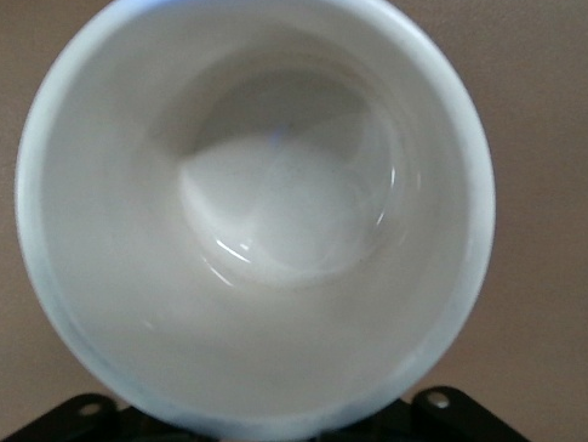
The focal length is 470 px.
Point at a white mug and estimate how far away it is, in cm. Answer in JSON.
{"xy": [256, 185], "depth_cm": 16.3}
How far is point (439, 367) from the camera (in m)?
0.180
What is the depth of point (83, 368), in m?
0.193
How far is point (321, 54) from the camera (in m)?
0.142
